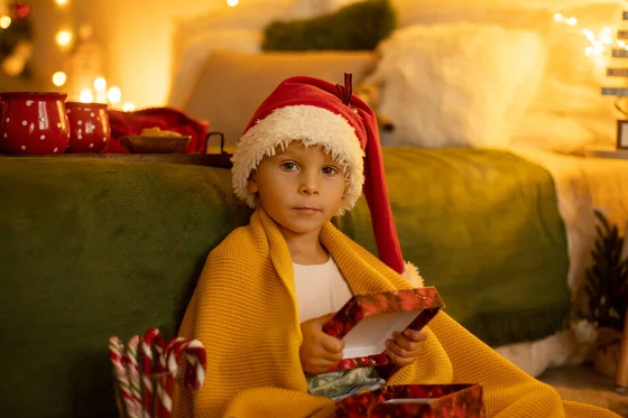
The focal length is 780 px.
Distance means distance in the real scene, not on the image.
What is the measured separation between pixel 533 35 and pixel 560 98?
232 millimetres

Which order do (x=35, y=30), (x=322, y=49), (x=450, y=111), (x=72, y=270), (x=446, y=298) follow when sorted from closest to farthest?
1. (x=72, y=270)
2. (x=446, y=298)
3. (x=450, y=111)
4. (x=322, y=49)
5. (x=35, y=30)

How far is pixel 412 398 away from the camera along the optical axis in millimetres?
1216

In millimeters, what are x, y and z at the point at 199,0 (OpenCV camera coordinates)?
(-613, -1113, 4163)

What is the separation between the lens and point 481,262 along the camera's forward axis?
1977 mm

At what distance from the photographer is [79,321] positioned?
3.93 feet

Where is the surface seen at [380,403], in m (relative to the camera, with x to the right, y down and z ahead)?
(0.09, 0.28, 1.10)

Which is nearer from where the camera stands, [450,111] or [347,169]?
[347,169]

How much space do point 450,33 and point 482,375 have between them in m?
1.35

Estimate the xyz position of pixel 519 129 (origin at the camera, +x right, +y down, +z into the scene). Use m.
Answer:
(0.68, -0.26, 2.59)

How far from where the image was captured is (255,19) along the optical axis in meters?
3.60

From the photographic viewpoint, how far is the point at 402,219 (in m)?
1.83

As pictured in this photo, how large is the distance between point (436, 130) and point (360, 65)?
1.47 feet

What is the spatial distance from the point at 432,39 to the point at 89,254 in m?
1.56

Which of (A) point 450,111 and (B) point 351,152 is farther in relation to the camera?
(A) point 450,111

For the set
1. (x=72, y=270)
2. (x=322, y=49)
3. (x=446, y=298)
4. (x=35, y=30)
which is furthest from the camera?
(x=35, y=30)

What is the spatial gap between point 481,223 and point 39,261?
118 cm

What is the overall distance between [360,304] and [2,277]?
52 centimetres

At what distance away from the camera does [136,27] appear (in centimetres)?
437

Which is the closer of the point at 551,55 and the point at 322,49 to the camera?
the point at 551,55

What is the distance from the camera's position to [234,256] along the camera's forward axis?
1.30 meters

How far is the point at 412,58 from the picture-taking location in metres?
2.44

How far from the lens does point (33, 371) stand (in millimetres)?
1153
